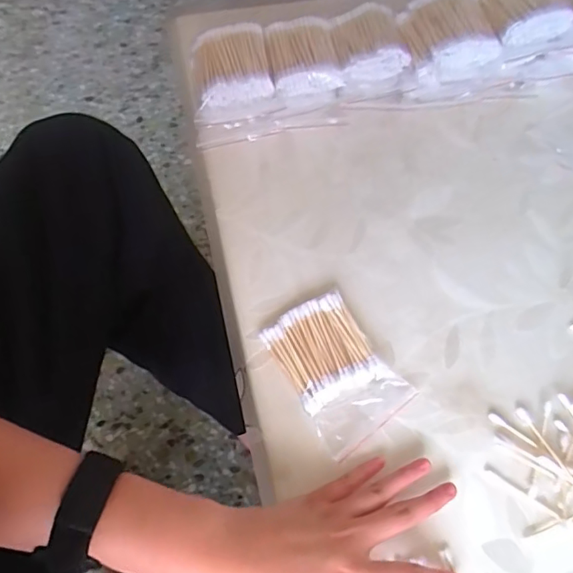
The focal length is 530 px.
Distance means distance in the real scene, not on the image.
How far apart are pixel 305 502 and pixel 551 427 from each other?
0.187m

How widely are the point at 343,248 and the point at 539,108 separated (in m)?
0.254

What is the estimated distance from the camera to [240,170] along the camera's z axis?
17.77 inches

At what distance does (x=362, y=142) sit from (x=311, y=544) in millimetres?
341

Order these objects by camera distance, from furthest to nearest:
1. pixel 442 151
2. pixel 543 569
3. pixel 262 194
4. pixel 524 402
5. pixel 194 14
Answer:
pixel 194 14 → pixel 442 151 → pixel 262 194 → pixel 524 402 → pixel 543 569

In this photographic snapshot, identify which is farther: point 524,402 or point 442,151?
point 442,151

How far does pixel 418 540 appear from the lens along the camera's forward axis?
34.8cm

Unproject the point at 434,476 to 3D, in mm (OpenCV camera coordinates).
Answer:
(101, 130, 365)

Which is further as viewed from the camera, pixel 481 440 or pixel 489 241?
pixel 489 241

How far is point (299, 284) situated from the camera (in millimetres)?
422

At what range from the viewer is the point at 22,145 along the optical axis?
45.4 centimetres

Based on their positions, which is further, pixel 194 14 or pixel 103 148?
pixel 194 14

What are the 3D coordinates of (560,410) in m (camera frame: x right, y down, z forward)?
(0.198, 0.089, 0.387)

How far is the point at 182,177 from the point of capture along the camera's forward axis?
955 mm

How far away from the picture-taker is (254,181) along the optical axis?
448 mm

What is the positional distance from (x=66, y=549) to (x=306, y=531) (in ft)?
0.425

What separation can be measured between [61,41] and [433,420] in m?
1.129

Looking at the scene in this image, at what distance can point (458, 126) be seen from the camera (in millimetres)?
506

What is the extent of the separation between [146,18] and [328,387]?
3.547 ft

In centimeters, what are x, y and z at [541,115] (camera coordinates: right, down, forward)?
(24.5, -16.5, 51.2)

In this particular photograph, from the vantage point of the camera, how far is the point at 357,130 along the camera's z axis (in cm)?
49.3

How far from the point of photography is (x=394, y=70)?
18.89 inches

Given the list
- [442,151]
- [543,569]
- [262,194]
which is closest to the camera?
[543,569]
